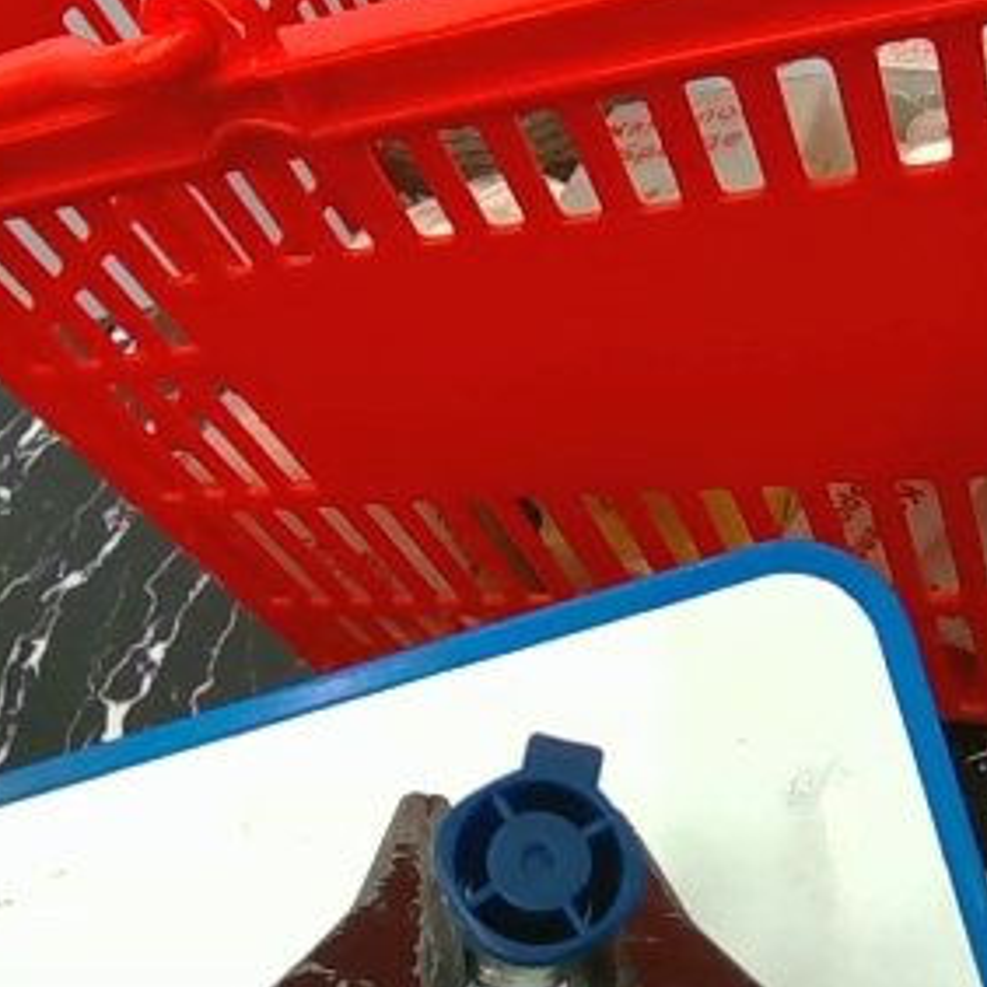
Question: How wide must the gripper open to fit around the blue end cap seen at [540, 855]?
Answer: 1.5 centimeters

Question: What's the camera's distance to the blue end cap seen at [540, 855]?
Answer: 10.2 centimeters

